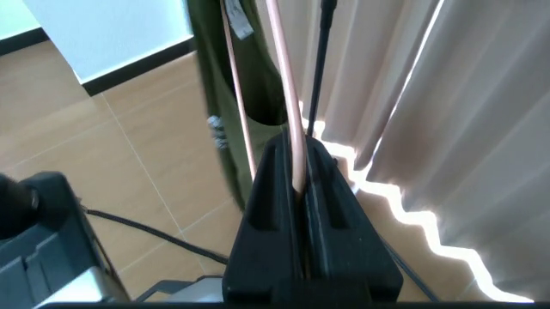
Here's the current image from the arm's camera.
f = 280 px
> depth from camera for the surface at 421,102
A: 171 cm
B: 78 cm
B
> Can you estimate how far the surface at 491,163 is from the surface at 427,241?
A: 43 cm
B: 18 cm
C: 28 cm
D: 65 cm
A
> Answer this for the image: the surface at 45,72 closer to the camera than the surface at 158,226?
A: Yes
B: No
B
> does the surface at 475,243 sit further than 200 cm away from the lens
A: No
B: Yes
A
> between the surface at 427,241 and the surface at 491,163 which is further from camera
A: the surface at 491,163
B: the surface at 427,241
B
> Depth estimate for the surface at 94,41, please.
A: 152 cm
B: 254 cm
A
